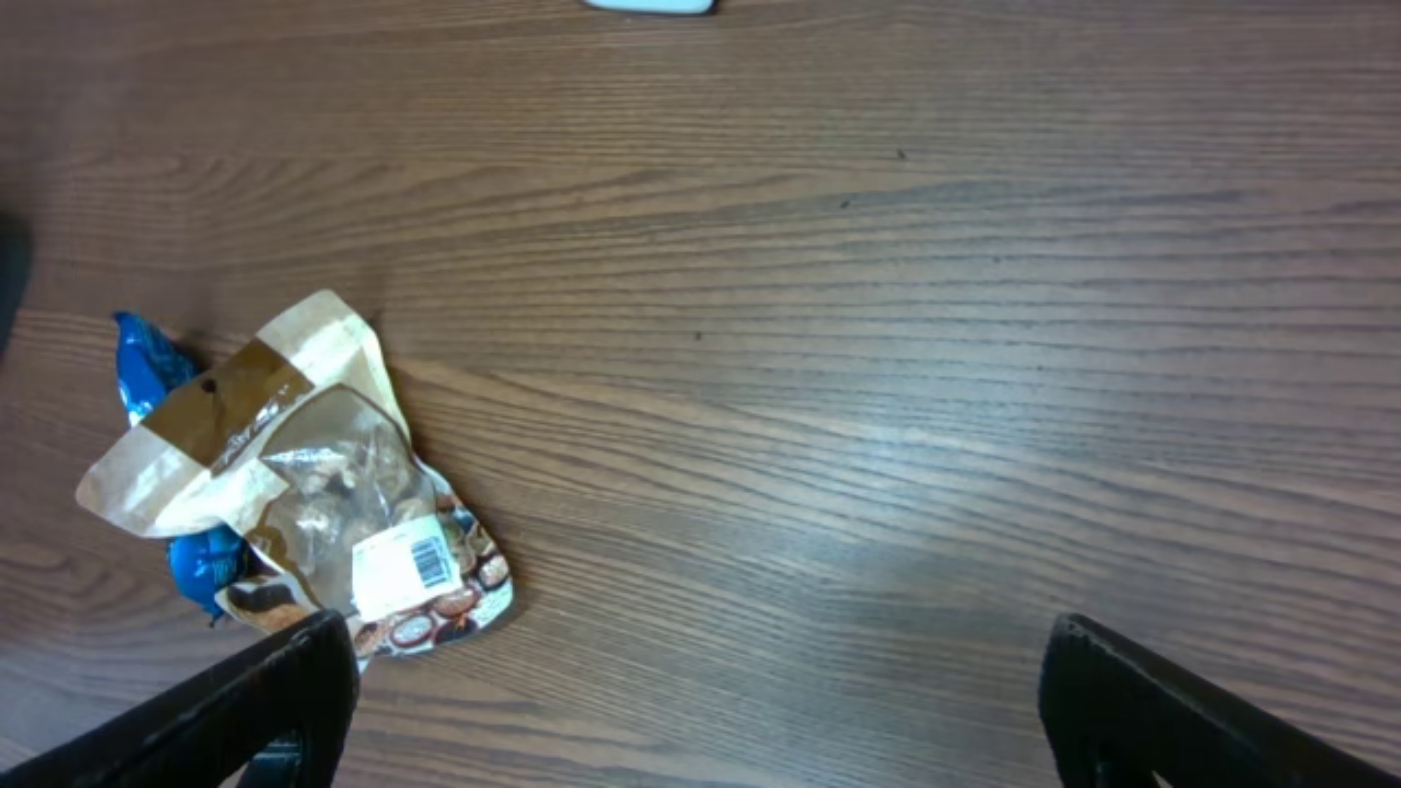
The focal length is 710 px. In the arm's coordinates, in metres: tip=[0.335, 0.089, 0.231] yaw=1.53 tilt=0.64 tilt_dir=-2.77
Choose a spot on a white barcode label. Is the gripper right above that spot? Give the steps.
White barcode label: at (406, 570)
Where the gripper would land: (846, 546)
Offset right in the picture ≈ -0.210 m
Offset up in the picture ≈ -0.016 m
Picture right, in the arm's axes = (cos(yaw), sin(yaw)) = (cos(1.53), sin(1.53)) = (0.041, 0.999)
Picture up, in the arm's axes = (-sin(yaw), cos(yaw)) = (-0.999, 0.041)
Move = offset right × picture right + offset up × picture up = -0.210 × (0.041, 0.999) + (-0.016) × (-0.999, 0.041) = (0.007, -0.210) m
Goal = tip + move = (0.335, 0.089) + (0.007, -0.210) = (0.342, -0.121) m
Length of the move = √(0.007² + (-0.210)²) = 0.210 m
Lined up (within 0.02 m)? 0.210 ≥ 0.02, so no
